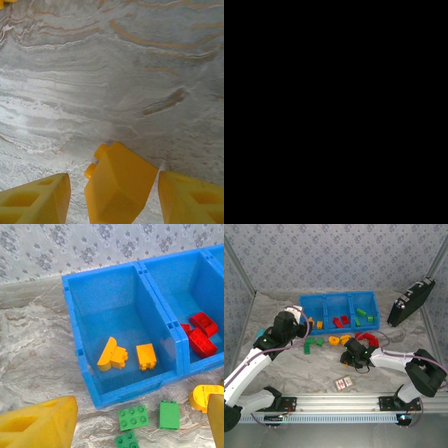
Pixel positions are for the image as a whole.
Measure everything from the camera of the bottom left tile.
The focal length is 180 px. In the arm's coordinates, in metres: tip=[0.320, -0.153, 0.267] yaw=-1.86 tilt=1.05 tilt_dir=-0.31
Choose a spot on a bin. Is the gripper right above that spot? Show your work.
Bin: at (127, 394)
Where the gripper would land: (135, 442)
Offset right in the picture: about -0.015 m
Offset up in the picture: about 0.065 m
Picture right, in the arm's axes = (cos(yaw), sin(yaw)) = (cos(-1.86), sin(-1.86)) = (-0.285, -0.958)
Picture up, in the arm's axes = (-sin(yaw), cos(yaw)) = (0.958, -0.285)
Move = offset right * picture right + offset up * picture up = -0.015 * (-0.285, -0.958) + 0.065 * (0.958, -0.285) = (0.067, -0.004) m
Target = tip + move = (0.320, -0.153) + (0.067, -0.004) = (0.387, -0.157) m
Length of the move = sqrt(0.067^2 + (-0.004)^2) = 0.067 m
Lined up (within 0.02 m)? 0.067 >= 0.02, so no
